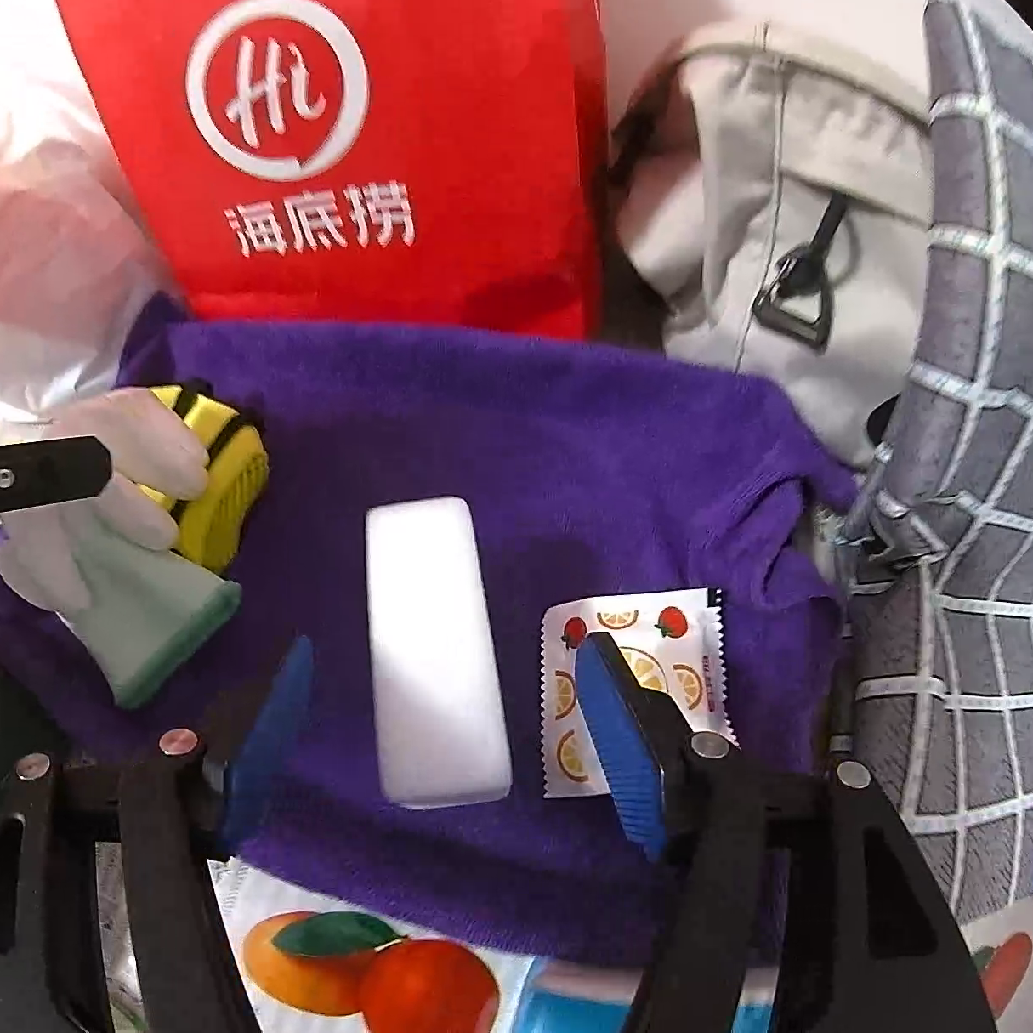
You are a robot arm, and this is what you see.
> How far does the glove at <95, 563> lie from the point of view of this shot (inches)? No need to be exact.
about 7 in
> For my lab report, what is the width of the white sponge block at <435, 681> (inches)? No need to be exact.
about 1 in
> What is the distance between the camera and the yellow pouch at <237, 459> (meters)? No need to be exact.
about 0.20 m
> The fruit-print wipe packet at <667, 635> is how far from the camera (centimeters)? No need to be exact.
about 15 cm
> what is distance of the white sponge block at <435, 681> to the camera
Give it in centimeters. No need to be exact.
about 12 cm
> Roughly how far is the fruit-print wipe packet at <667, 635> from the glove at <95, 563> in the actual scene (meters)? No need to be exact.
about 0.21 m
